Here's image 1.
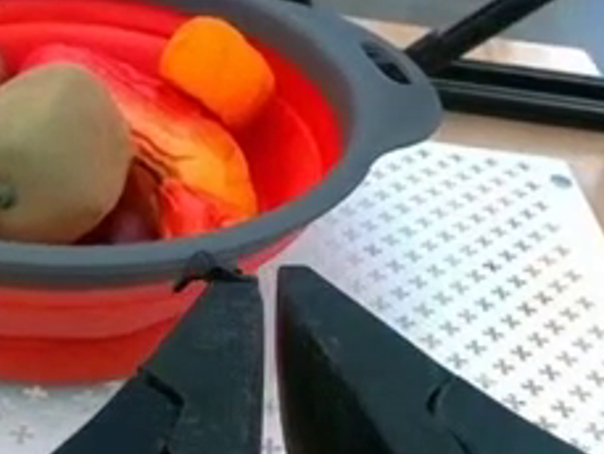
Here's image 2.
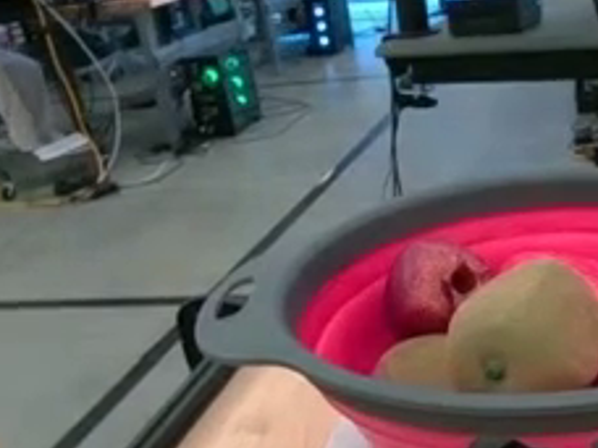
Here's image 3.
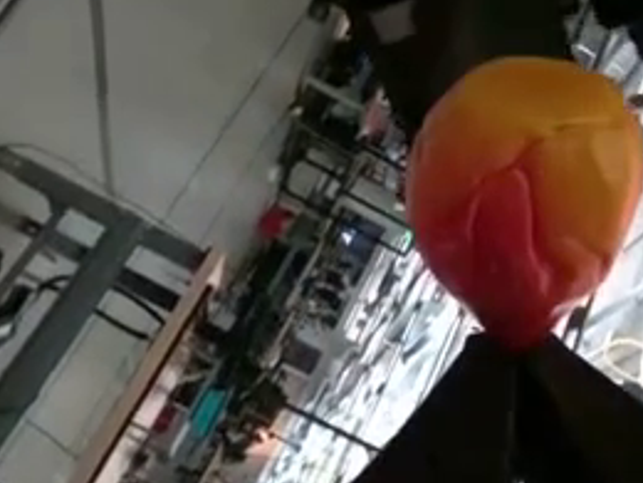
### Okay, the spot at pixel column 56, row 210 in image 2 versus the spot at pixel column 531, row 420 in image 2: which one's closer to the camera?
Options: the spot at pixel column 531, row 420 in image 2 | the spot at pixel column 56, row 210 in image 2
the spot at pixel column 531, row 420 in image 2

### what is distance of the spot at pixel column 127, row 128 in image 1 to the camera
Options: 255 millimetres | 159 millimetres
255 millimetres

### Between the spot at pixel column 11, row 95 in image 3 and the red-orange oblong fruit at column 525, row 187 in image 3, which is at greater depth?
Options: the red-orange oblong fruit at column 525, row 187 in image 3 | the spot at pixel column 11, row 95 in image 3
the spot at pixel column 11, row 95 in image 3

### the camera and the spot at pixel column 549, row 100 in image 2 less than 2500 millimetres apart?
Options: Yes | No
No

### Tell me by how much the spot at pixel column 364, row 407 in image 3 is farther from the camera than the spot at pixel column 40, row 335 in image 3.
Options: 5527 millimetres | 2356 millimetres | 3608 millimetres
2356 millimetres

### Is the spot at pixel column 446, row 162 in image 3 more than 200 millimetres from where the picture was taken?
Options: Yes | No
No

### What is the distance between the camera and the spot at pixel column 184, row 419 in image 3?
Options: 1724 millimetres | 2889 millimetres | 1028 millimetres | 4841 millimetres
2889 millimetres

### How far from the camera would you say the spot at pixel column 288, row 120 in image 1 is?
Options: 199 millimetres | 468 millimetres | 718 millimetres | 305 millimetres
305 millimetres

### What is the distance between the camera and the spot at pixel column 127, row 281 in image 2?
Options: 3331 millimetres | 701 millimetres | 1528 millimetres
3331 millimetres

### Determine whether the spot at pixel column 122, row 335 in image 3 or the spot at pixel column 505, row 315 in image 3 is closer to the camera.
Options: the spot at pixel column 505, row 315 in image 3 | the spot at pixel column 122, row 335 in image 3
the spot at pixel column 505, row 315 in image 3

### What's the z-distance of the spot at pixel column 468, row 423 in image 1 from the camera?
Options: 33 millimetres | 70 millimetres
70 millimetres

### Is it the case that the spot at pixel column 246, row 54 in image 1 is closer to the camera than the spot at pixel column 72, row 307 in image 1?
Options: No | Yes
No

